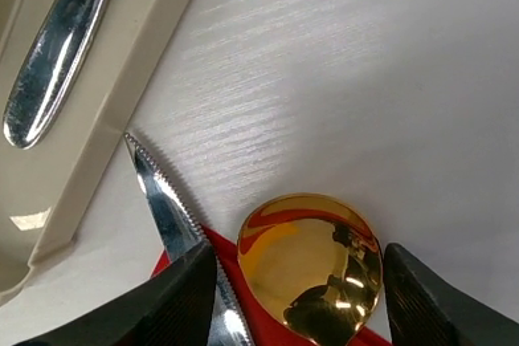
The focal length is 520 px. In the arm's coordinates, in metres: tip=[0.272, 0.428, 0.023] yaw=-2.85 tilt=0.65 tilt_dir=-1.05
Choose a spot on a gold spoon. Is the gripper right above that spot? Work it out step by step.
Gold spoon: pixel (309, 252)
Where the gripper would land: (296, 254)
Error right in the image ~ 0.006 m
Error up in the image ~ 0.005 m
Image right, in the arm's axes = (cos(yaw), sin(yaw)) = (cos(-2.85), sin(-2.85)) = (-0.958, -0.287)
Image up, in the arm's axes = (-sin(yaw), cos(yaw)) = (0.287, -0.958)
Move = error right * image right + error up * image up = 0.006 * (-0.958, -0.287) + 0.005 * (0.287, -0.958) = (-0.004, -0.007) m
New position = tip + move = (0.272, 0.428) + (-0.004, -0.007) = (0.268, 0.421) m
Length of the move = sqrt((-0.004)**2 + (-0.007)**2) = 0.008 m
Lined up (within 0.02 m)? 0.008 < 0.02, so yes
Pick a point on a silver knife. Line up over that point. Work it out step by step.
Silver knife: pixel (47, 76)
Where the gripper would land: (296, 254)
Error right in the image ~ -0.074 m
Error up in the image ~ 0.049 m
Image right, in the arm's axes = (cos(yaw), sin(yaw)) = (cos(-2.85), sin(-2.85)) = (-0.958, -0.287)
Image up, in the arm's axes = (-sin(yaw), cos(yaw)) = (0.287, -0.958)
Move = error right * image right + error up * image up = -0.074 * (-0.958, -0.287) + 0.049 * (0.287, -0.958) = (0.085, -0.026) m
New position = tip + move = (0.272, 0.428) + (0.085, -0.026) = (0.357, 0.402) m
Length of the move = sqrt(0.085**2 + (-0.026)**2) = 0.089 m
Already lined up (within 0.02 m)? 0.089 >= 0.02, so no
